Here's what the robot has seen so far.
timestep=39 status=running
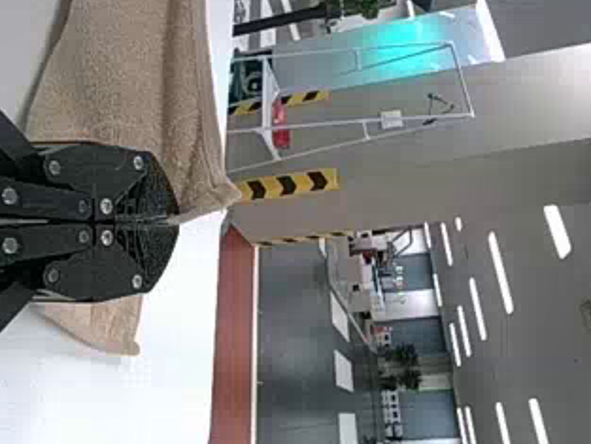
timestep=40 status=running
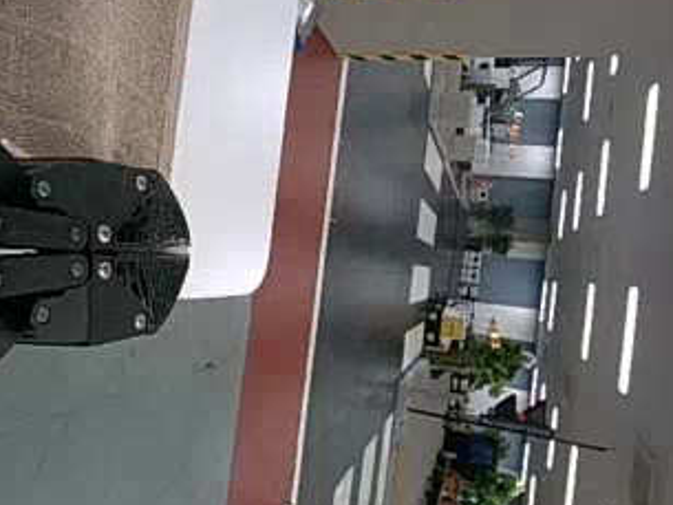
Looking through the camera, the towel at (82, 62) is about 28 cm away.
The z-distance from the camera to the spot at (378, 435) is 544 cm.
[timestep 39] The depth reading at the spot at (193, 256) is 52 cm.
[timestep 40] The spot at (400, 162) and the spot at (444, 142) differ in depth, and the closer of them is the spot at (400, 162).
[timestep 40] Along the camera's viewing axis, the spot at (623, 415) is 542 cm out.
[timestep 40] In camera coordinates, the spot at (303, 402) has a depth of 314 cm.
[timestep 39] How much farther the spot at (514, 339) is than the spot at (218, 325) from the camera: 332 cm.
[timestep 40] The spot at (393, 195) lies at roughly 501 cm from the camera.
